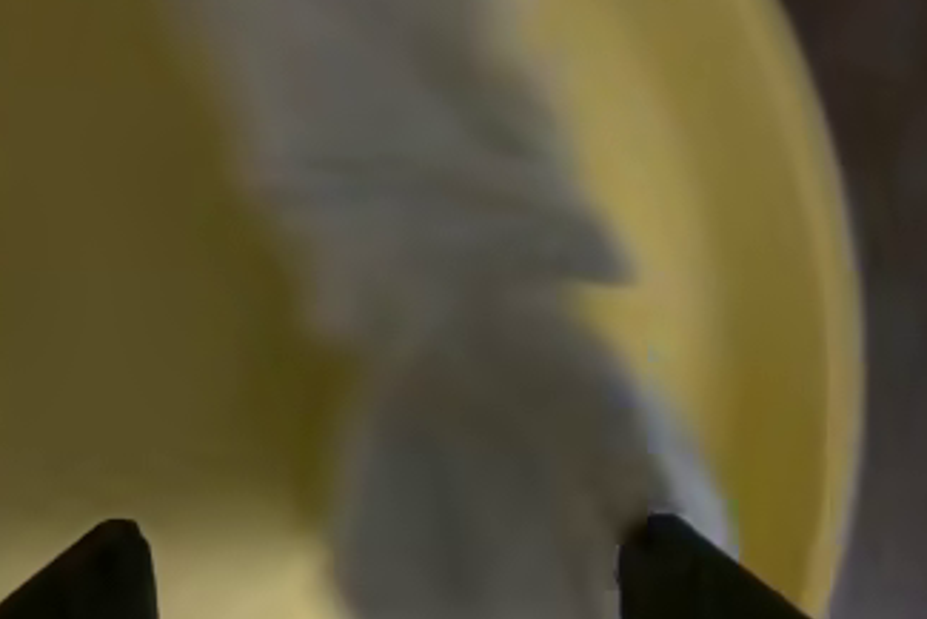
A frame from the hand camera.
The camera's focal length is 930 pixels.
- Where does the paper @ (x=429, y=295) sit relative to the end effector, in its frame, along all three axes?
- 0.7cm right; 1.7cm up; 2.7cm forward
